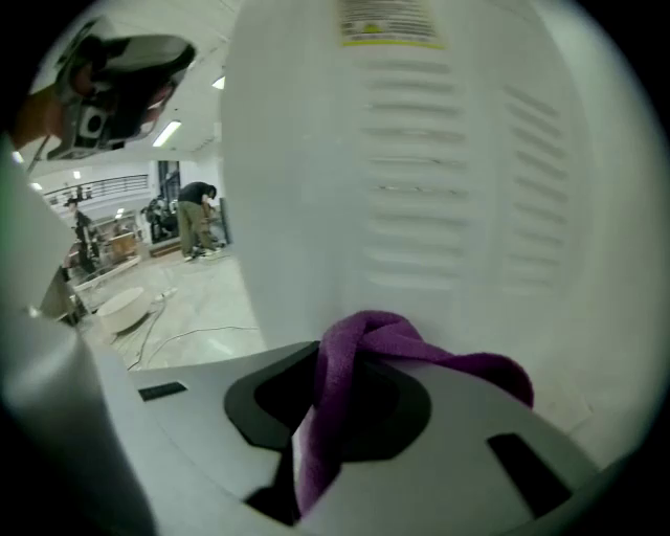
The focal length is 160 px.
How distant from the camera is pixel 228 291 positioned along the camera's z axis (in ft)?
3.829

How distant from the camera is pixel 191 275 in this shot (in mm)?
1497

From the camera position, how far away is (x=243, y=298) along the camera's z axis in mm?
1066

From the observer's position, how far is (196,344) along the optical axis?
61.9cm

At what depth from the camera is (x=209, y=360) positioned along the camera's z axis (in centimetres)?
55.2

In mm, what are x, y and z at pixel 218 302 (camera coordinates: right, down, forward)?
(-883, 272, 1013)

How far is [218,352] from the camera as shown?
0.605m

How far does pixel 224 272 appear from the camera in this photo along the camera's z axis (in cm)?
156.3

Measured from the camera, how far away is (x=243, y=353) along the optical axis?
0.623 m

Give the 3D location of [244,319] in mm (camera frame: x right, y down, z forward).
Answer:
(-549, 325, 846)

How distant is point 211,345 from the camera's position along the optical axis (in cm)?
63.4

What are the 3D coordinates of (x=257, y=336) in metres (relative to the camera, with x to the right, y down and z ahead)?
(-0.406, 0.365, 0.727)
